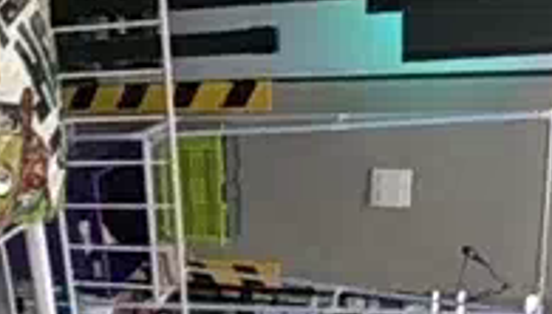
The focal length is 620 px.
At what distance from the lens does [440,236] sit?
2.060 meters

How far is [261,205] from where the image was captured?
2.153 metres

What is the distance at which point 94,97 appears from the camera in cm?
207.7

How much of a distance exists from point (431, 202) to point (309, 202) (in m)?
0.387

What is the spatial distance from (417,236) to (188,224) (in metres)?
0.757

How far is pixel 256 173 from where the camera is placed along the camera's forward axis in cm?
213.5

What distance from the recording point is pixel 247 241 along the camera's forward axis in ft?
7.194

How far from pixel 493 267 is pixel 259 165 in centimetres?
81.5

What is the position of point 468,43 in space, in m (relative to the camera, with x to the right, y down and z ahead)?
(0.367, -0.220, 1.269)

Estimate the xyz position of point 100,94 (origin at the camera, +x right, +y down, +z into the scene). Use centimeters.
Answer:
(-61.1, -21.6, 207.3)

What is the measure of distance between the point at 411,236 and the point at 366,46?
0.631 m

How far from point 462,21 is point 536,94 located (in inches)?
32.90

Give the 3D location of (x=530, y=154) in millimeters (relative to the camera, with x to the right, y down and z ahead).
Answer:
(751, -6, 1963)

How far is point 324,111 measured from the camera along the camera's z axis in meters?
2.053

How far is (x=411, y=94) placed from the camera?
2.016 meters

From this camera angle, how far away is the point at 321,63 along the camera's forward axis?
204.1cm

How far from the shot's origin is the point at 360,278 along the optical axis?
2138 millimetres
